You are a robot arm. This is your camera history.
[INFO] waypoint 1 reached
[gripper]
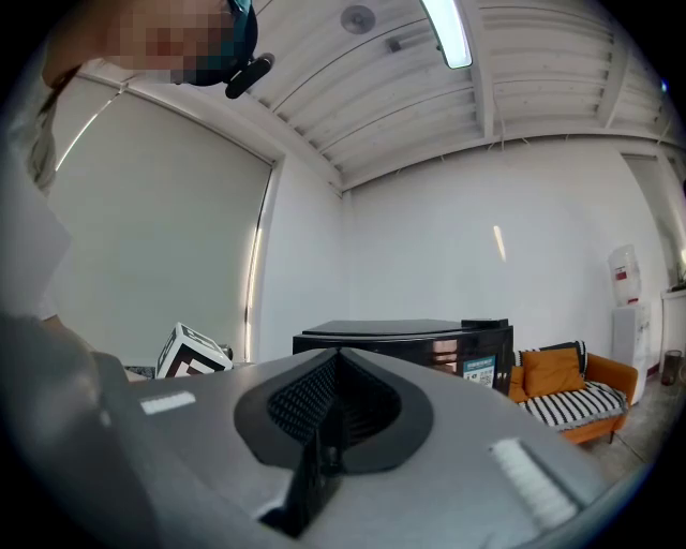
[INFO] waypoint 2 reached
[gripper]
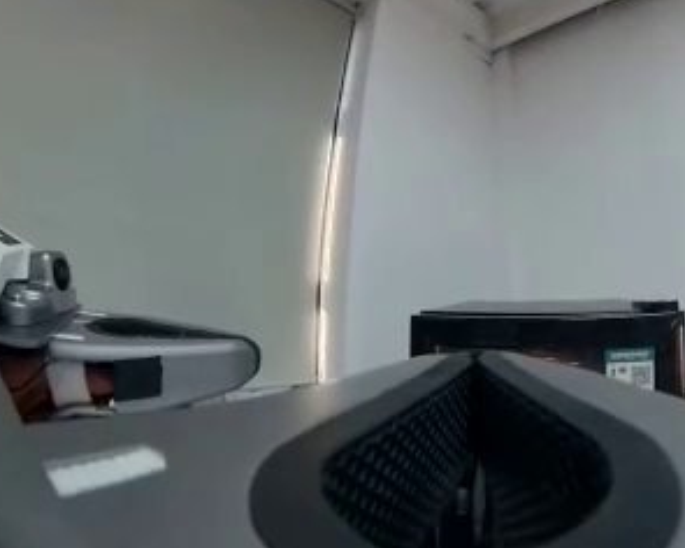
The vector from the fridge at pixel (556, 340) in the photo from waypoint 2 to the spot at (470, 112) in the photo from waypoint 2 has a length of 1.9 m.
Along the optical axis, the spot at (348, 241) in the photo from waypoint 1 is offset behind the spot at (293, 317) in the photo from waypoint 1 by 0.7 m.
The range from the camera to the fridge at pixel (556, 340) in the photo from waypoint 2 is 0.4 m.
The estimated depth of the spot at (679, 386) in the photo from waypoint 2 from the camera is 0.3 m.
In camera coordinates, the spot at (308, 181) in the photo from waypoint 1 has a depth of 1.7 m.
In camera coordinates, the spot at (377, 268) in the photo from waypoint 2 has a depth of 1.6 m.
